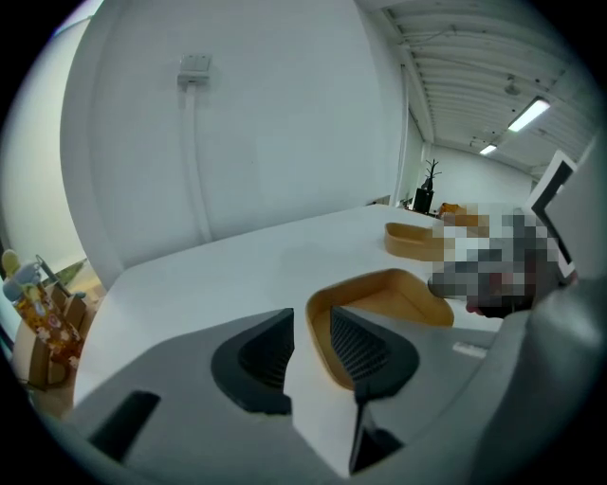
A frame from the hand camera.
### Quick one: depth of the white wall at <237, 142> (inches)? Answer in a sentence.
The camera is separated from the white wall at <237, 142> by 13.9 inches.

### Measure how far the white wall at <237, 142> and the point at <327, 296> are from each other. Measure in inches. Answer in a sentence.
As the crow flies, the white wall at <237, 142> to the point at <327, 296> is 18.5 inches.

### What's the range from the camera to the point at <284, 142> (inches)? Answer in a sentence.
Along the camera's viewing axis, the point at <284, 142> is 17.7 inches out.

